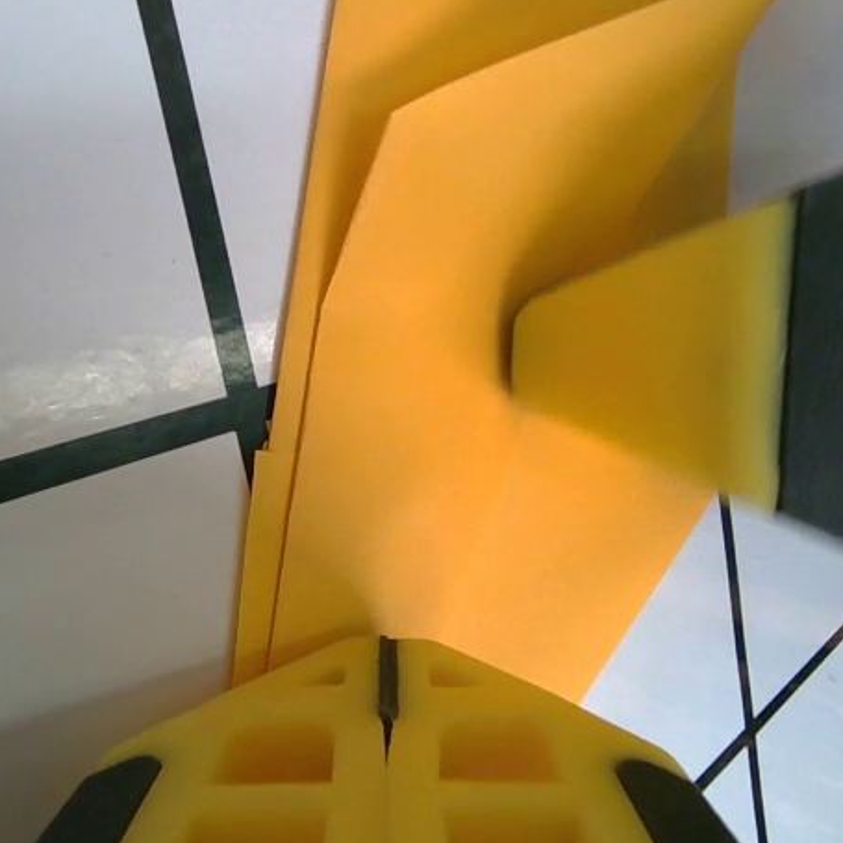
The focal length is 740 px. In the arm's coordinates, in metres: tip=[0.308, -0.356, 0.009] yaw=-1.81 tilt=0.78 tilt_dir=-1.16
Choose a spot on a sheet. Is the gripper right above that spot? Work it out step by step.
Sheet: pixel (490, 441)
Where the gripper would land: (370, 668)
Gap right in the image ≈ 0.022 m
Gap up in the image ≈ 0.030 m
Image right, in the arm's axes = (cos(yaw), sin(yaw)) = (cos(-1.81), sin(-1.81)) = (-0.237, -0.972)
Image up, in the arm's axes = (-sin(yaw), cos(yaw)) = (0.972, -0.237)
Move = gap right × image right + gap up × image up = 0.022 × (-0.237, -0.972) + 0.030 × (0.972, -0.237) = (0.024, -0.028) m
Target = tip + move = (0.308, -0.356) + (0.024, -0.028) = (0.332, -0.384) m
Length of the move = √(0.024² + (-0.028)²) = 0.037 m
Lined up (within 0.02 m)? 0.037 ≥ 0.02, so no
